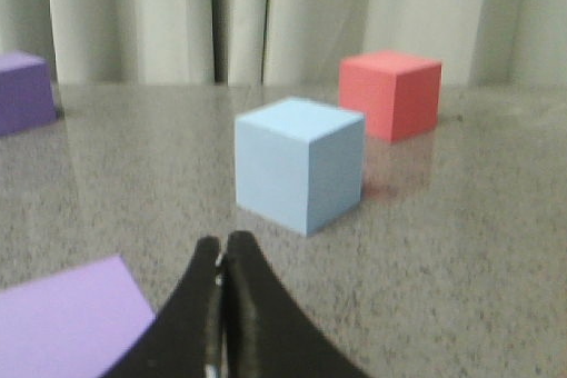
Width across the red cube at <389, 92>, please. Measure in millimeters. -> I'd estimate 85 mm.
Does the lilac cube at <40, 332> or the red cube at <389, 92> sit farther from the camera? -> It would be the red cube.
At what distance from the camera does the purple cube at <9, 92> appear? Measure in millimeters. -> That's 497 mm.
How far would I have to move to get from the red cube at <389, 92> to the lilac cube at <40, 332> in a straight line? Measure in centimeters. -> 35.5 cm
